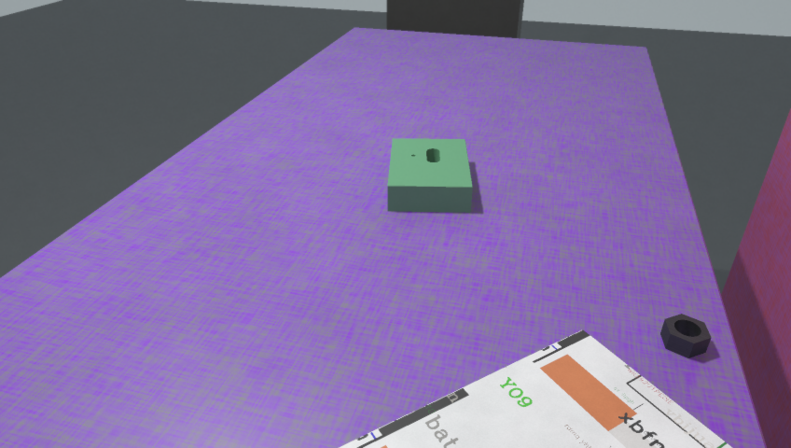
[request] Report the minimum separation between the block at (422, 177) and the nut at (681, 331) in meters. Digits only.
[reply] 0.199
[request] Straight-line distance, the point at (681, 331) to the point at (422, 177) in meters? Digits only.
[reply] 0.252
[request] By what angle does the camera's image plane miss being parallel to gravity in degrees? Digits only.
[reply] 32
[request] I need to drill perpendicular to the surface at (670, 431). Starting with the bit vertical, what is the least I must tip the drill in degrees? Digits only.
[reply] 0
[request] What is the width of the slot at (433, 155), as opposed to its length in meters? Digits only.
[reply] 0.013
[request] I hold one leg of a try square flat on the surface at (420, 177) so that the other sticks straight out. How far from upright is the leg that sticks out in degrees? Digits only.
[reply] 0
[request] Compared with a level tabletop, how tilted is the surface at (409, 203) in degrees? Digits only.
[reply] 90
